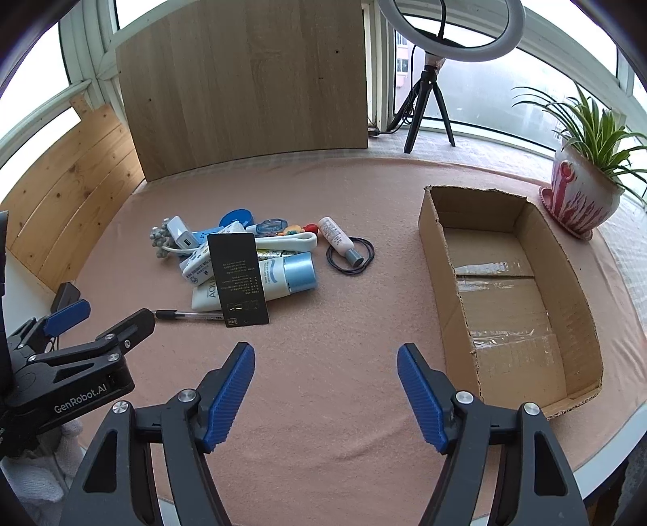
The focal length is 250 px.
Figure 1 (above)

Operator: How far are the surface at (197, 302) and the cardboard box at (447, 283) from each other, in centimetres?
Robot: 25.1 centimeters
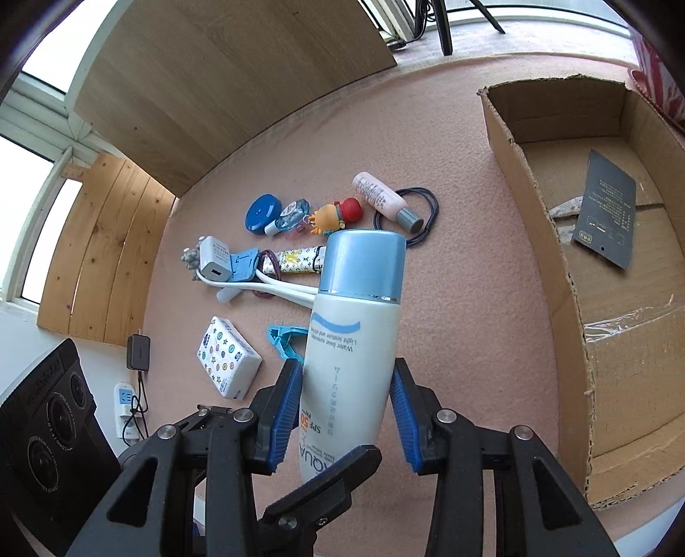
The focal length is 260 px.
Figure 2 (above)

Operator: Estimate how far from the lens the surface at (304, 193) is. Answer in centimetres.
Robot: 27.0 centimeters
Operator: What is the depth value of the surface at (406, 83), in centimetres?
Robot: 24.3 centimeters
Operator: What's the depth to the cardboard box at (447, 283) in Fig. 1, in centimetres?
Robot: 20.1 centimeters
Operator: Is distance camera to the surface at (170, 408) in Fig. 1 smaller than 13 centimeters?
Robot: yep
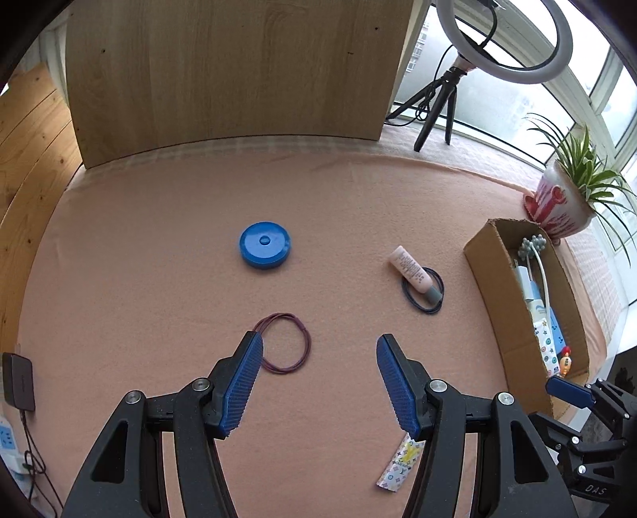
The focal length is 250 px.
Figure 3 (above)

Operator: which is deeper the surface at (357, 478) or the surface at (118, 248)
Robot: the surface at (118, 248)
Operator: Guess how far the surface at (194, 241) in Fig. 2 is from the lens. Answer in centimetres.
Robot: 38.6 centimeters
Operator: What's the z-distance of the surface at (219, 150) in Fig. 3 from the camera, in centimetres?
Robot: 30.7 centimeters
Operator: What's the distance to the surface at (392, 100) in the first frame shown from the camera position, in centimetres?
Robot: 43.8 centimeters
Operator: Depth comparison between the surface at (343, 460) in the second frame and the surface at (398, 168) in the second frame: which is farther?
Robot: the surface at (398, 168) in the second frame
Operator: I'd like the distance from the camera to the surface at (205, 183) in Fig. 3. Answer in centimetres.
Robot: 27.1 centimeters
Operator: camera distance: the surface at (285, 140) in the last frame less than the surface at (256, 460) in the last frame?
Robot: nope
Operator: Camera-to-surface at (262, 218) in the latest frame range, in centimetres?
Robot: 25.7 centimeters
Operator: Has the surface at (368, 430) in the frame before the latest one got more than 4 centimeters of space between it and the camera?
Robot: yep
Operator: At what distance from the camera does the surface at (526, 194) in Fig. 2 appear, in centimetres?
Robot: 11.8 centimeters
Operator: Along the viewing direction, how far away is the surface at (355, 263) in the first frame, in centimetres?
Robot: 26.9 centimeters
